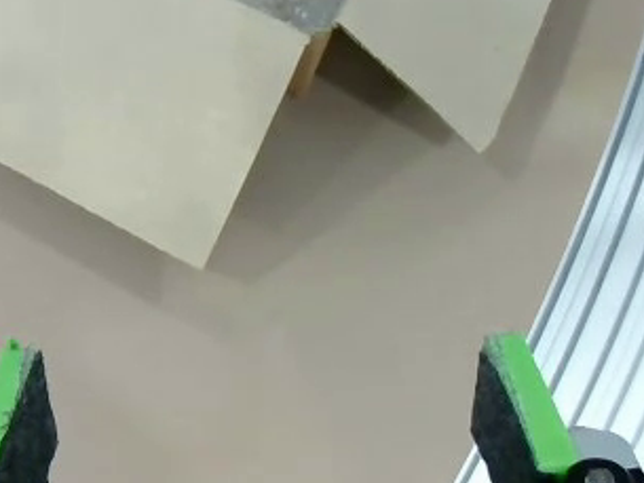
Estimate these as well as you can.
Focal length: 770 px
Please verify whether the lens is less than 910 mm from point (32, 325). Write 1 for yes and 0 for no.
1
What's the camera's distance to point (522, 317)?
423 mm
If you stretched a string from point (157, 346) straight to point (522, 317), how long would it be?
202 mm
